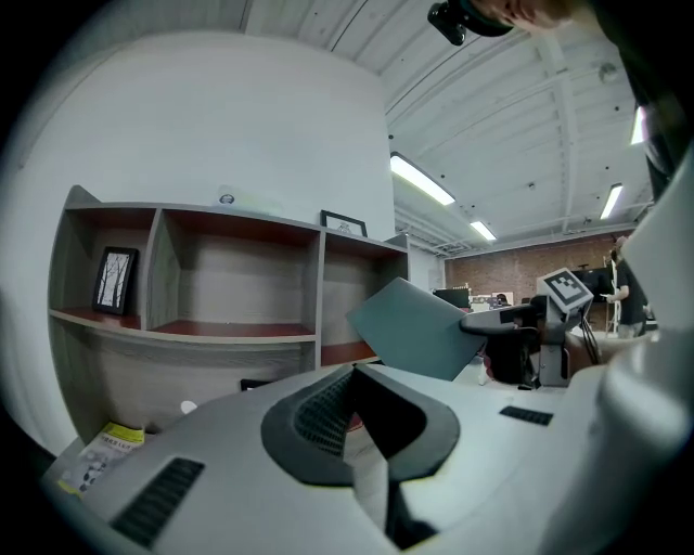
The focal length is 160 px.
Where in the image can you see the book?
[418,330]

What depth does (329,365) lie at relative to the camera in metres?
0.302

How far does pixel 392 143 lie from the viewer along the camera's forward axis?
5.148 feet

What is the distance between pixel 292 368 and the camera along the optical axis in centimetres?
37.7

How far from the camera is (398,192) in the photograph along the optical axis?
247.0cm

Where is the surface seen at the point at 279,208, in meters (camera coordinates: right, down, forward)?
(-0.145, -0.144, 0.302)

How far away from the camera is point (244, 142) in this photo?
0.346 meters

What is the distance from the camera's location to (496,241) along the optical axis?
363.8 cm

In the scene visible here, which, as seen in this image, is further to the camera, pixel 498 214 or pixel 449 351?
pixel 498 214

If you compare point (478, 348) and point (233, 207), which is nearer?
point (478, 348)

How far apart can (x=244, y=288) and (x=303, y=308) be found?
148mm

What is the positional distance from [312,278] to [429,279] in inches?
201.22

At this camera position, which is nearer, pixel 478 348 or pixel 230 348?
pixel 478 348

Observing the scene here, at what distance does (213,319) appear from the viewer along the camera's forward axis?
11.84 inches

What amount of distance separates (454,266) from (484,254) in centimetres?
100.7

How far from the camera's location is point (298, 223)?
0.293m

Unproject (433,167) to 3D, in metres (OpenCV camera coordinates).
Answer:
(1.129, -1.532, 1.842)

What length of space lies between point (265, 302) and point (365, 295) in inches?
11.66
